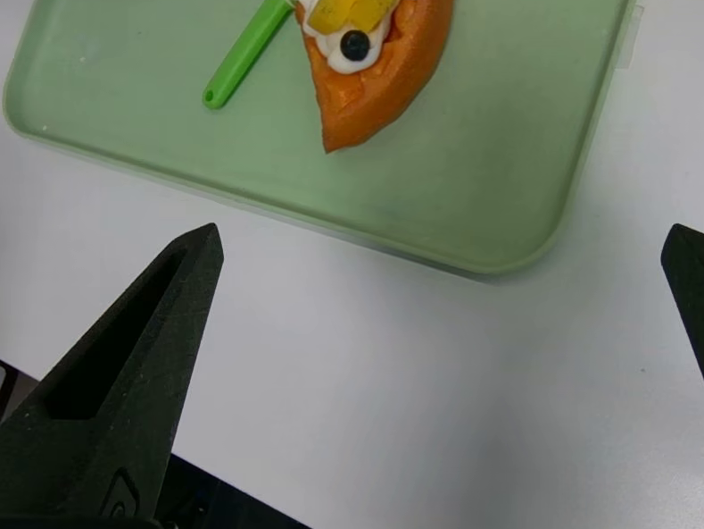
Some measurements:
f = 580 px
Input: Estimate the real-world distance between point (195, 513) and point (103, 225). In millimetres, please.
Output: roughly 214 mm
Input: Point (681, 169) farther than point (141, 335) by, in millimetres?
Output: roughly 148 mm
Input: Which is at less depth: point (540, 222) or point (103, 225)?
Output: point (540, 222)
Input: So how far away from us is point (195, 513) in this picture, in millimetres?
Output: roughly 422 mm
Input: Is point (25, 353) located more distant from the camera compared to point (626, 29)?
Output: yes
Input: I want to know how far point (626, 29) is from point (141, 335). In millimetres, please.
Output: roughly 256 mm
Input: So how far is point (25, 353) from point (681, 169), in millimetres?
Output: roughly 389 mm
